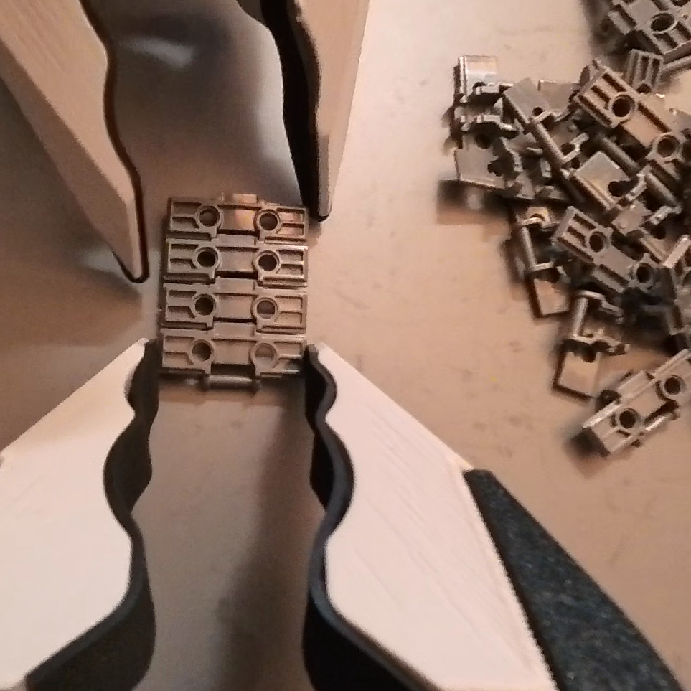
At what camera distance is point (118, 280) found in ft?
0.499

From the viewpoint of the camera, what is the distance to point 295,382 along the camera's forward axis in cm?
15.7

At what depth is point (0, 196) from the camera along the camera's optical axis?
0.491ft

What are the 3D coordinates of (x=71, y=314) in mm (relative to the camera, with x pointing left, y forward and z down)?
(74, 147, -8)

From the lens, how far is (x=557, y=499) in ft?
0.548

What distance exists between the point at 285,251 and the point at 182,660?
111mm

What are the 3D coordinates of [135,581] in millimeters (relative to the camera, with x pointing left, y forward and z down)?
(27, 68, 30)

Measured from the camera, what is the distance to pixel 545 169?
17.6cm

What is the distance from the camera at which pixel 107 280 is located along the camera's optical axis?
0.151m

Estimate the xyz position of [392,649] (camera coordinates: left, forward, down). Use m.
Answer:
(-0.005, 0.066, 0.035)

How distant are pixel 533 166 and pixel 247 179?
80 mm

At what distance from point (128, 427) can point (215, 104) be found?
11.2cm

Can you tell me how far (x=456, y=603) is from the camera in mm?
73

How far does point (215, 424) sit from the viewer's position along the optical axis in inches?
5.89

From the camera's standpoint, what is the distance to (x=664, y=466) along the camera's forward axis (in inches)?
6.94
